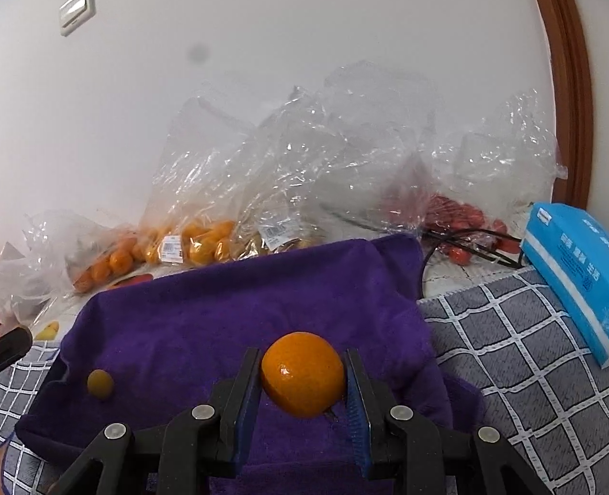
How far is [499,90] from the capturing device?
13.13 inches

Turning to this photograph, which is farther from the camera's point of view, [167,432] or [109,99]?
[109,99]

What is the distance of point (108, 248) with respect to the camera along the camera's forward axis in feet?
1.297

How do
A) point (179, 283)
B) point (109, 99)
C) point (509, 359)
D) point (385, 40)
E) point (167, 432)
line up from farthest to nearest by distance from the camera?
point (109, 99) → point (385, 40) → point (179, 283) → point (509, 359) → point (167, 432)

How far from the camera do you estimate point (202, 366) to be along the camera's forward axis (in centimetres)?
21.6

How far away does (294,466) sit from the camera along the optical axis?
0.109 m

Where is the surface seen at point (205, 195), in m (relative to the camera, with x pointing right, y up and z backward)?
(-0.132, 0.072, -0.377)

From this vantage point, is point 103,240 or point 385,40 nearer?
point 385,40

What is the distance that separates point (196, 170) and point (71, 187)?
0.320 metres

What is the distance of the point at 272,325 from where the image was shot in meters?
0.245

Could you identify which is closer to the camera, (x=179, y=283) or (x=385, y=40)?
(x=179, y=283)

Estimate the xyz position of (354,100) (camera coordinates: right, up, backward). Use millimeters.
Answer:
(37, 111, -200)

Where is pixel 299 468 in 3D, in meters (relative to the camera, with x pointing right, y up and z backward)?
(-0.002, -0.101, -0.108)

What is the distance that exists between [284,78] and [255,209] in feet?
0.636

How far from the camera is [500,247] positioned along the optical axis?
0.276m

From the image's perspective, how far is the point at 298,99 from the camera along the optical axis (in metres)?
0.373

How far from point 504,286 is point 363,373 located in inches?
7.82

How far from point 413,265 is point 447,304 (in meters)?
0.059

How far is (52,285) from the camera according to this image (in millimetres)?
363

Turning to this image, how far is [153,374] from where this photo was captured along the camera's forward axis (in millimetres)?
213

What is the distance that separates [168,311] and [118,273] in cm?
19.3

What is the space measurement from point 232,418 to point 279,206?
273 mm

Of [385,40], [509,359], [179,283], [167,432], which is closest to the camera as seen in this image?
[167,432]
